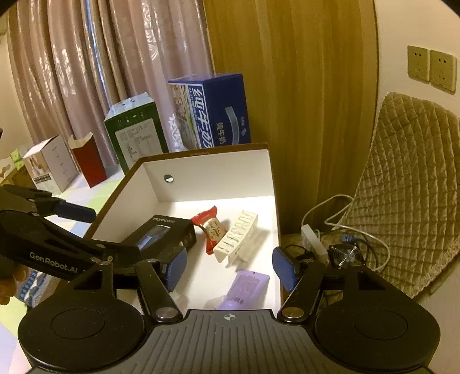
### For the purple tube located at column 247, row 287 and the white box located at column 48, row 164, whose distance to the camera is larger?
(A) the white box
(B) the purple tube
A

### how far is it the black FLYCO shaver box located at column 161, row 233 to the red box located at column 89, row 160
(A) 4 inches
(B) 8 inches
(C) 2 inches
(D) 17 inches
D

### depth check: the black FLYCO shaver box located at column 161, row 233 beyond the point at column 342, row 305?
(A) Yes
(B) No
A

